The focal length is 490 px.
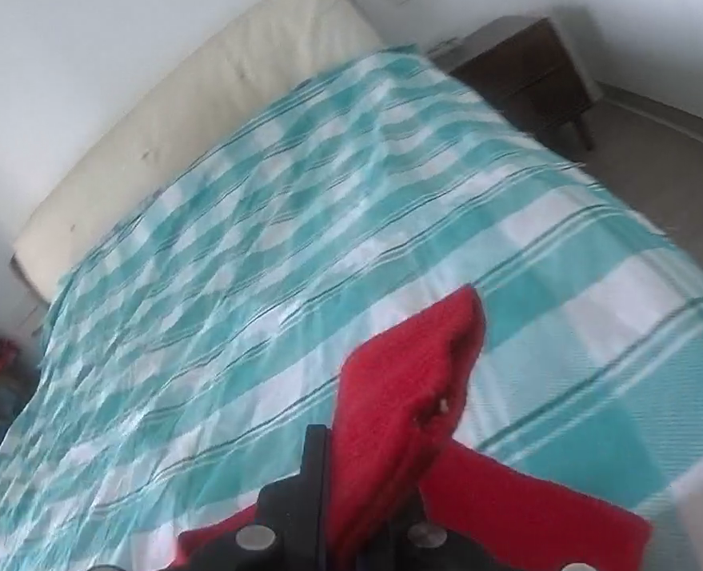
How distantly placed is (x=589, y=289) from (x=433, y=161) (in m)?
0.487

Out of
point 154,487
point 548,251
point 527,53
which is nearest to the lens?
point 548,251

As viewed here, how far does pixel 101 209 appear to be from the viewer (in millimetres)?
1599

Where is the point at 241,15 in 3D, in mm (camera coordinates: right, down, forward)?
(-354, -901, 1436)

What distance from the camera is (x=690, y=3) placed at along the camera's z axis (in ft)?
2.661

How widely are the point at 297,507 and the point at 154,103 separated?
1.701 meters

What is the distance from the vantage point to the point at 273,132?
54.13 inches

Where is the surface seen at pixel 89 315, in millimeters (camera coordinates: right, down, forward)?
(-889, 93, 1508)

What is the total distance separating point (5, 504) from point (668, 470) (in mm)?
1307

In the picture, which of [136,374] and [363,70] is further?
[363,70]

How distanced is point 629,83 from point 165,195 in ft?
5.142

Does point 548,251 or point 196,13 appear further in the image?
point 196,13

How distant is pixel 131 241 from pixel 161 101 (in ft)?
1.591

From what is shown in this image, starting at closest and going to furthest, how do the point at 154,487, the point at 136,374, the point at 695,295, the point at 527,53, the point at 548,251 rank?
1. the point at 695,295
2. the point at 548,251
3. the point at 154,487
4. the point at 136,374
5. the point at 527,53

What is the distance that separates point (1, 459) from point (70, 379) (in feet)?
1.214

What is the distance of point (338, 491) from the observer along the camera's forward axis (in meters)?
0.087

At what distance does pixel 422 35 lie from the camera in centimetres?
158.5

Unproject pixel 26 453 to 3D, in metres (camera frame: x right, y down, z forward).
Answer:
(-0.879, 0.445, 1.069)

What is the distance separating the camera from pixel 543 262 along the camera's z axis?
422 mm

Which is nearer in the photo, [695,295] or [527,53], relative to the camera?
[695,295]

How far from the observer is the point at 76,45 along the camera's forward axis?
1.485 meters

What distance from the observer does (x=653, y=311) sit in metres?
0.298

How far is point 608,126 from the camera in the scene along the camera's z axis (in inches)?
59.38
